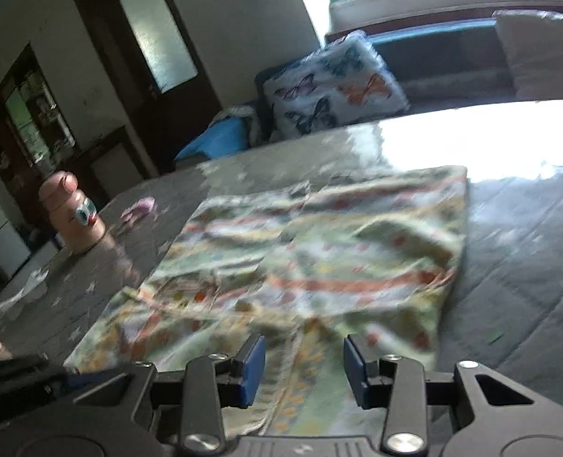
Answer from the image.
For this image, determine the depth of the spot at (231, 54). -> Close to 77.6 inches.
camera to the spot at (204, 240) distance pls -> The depth is 15.8 inches.
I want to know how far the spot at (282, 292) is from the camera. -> It's roughly 10.7 inches from the lens.
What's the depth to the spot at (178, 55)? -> Estimated at 95.8 inches.
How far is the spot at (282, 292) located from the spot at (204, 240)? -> It comes to 6.4 inches.
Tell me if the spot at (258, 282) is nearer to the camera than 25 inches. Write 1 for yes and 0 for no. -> 1
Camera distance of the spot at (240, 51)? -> Approximately 76.3 inches.
